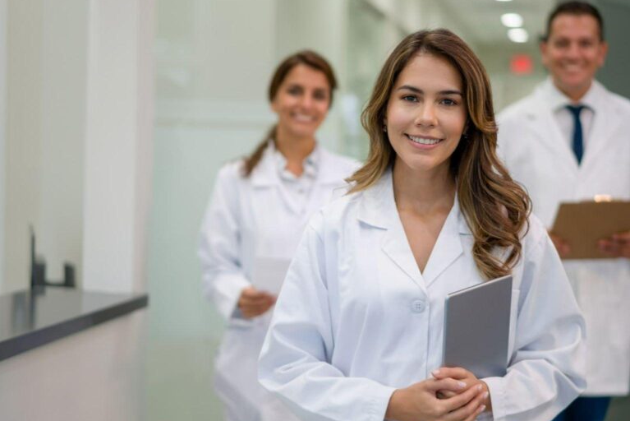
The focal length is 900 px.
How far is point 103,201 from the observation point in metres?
2.88

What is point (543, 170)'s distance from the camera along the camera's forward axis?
9.75ft

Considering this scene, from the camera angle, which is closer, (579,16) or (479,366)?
(479,366)

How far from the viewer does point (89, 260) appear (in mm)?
2905

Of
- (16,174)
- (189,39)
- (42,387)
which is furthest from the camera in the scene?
(189,39)

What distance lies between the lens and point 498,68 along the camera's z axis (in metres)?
3.70

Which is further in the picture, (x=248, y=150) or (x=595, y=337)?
(x=248, y=150)

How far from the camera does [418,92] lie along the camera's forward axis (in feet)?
5.61

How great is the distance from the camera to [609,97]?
3065 mm

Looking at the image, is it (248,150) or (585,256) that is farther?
(248,150)

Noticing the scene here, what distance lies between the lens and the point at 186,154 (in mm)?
3725

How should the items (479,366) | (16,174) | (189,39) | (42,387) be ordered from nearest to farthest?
1. (479,366)
2. (42,387)
3. (16,174)
4. (189,39)

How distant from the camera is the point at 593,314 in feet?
9.67

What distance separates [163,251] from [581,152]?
1.70 meters

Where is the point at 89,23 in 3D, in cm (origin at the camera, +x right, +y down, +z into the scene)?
(-71, -59, 285)

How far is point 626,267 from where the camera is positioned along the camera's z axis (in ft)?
9.74

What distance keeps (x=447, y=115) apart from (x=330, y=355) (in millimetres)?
519

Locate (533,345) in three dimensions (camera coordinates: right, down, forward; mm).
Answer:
(430, 266, 1774)

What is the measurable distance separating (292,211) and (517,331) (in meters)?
1.27

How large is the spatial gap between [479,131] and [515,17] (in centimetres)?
210

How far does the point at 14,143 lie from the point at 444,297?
1.63 meters

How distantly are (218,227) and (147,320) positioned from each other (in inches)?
15.9

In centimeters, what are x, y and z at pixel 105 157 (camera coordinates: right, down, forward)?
(-67, -17, 287)
